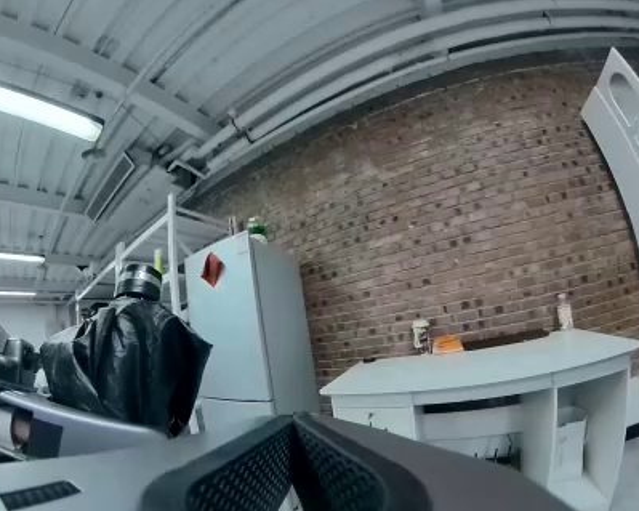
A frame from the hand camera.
(1) Is the camera closer to the spot at (199,100) than to the spot at (279,374)?
Solution: nope
(2) Tell me how far into the scene the spot at (103,237) sits, measured from the camera. In m, please.
Solution: 2.77 m
(3) What distance separates the spot at (407,181) from the camera? In m, please.
Solution: 1.46 m
(4) I need to know: is the spot at (466,343) nearer the camera than the spot at (292,135) is?
Solution: yep
